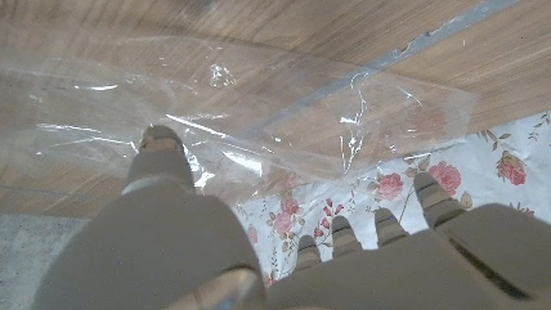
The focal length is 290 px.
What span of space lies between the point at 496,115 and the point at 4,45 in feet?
1.773

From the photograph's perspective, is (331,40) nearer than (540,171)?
Yes

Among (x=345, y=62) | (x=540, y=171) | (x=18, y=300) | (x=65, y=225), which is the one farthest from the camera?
(x=65, y=225)

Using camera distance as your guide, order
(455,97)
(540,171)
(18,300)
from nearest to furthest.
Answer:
(455,97) → (540,171) → (18,300)

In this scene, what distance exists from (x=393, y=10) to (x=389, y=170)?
363mm

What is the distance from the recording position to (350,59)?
275 mm

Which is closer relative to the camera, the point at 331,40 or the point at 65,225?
the point at 331,40

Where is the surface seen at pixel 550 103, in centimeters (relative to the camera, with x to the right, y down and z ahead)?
(37.2, -6.4, 36.0)

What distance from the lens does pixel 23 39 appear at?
24.4cm

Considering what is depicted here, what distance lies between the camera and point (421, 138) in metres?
0.440

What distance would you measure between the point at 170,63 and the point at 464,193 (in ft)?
1.489

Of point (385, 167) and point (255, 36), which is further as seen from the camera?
point (385, 167)

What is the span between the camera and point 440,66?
28.6 cm

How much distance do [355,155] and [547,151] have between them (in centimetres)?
27.2

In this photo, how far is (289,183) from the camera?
64.5 cm

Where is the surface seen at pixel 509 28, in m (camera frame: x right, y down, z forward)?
(0.207, -0.102, 0.243)

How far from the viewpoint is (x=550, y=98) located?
34.8 centimetres

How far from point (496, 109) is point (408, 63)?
0.195 m

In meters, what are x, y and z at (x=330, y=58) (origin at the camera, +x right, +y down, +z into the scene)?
(0.052, -0.082, 0.272)

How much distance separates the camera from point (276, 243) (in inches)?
28.20

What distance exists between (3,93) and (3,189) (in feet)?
1.203

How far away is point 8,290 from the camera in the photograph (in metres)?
0.688

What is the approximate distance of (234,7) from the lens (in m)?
0.221
